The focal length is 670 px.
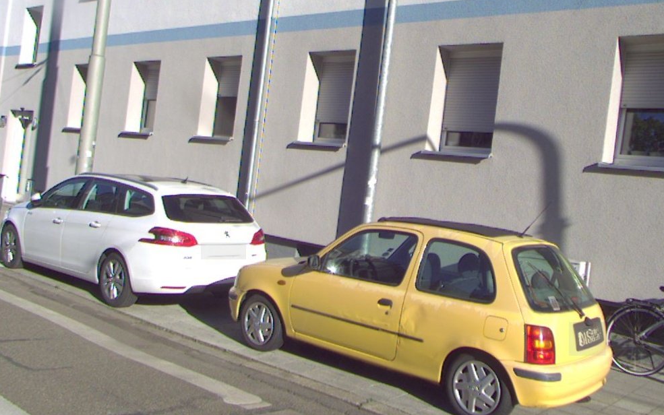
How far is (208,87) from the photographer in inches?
509

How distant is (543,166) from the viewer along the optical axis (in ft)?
27.1

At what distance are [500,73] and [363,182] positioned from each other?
8.32 ft

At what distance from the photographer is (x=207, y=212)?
25.6 ft

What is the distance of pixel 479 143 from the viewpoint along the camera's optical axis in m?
9.51

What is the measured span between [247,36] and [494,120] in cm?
511

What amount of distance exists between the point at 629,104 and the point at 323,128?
5.15m

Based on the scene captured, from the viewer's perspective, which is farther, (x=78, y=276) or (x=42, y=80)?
(x=42, y=80)

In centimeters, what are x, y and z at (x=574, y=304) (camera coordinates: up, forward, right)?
(-72, 507, 188)

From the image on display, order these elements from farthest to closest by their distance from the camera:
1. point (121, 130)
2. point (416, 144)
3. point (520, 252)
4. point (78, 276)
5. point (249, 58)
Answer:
point (121, 130) > point (249, 58) > point (416, 144) > point (78, 276) > point (520, 252)

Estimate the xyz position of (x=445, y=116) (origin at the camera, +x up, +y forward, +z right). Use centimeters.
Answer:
(128, 963, 166)

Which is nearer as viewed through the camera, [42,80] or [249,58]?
[249,58]

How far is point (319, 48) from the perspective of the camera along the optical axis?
1088 cm

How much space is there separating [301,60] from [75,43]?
7701mm

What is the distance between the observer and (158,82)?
14.4m

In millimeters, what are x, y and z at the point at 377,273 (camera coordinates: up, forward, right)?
(-613, 6455, 444)

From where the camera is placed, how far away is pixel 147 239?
747 centimetres

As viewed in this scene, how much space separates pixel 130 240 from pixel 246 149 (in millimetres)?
4563

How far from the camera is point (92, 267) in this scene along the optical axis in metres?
8.05

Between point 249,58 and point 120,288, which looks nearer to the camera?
point 120,288

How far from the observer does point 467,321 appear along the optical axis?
4974 millimetres

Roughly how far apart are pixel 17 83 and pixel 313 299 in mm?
15415

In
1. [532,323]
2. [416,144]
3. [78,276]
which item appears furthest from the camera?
[416,144]
